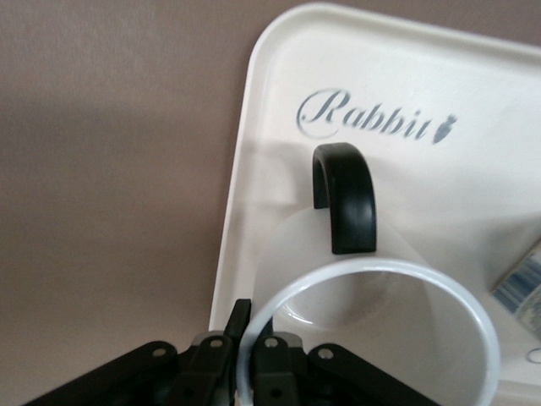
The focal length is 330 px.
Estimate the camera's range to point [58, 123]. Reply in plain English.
Looking through the camera, point [58, 123] is about 181mm away.
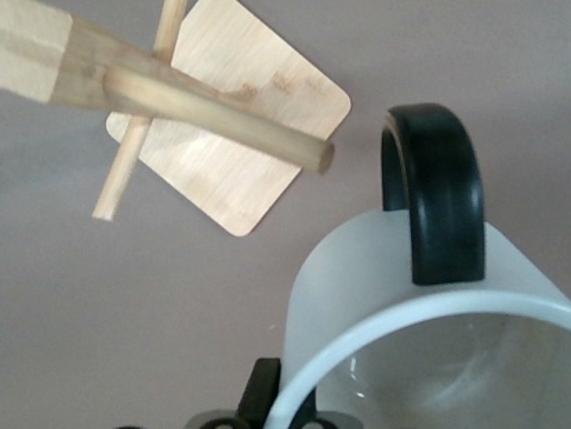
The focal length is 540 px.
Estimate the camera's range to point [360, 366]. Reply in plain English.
Looking through the camera, point [360, 366] is about 200mm away.
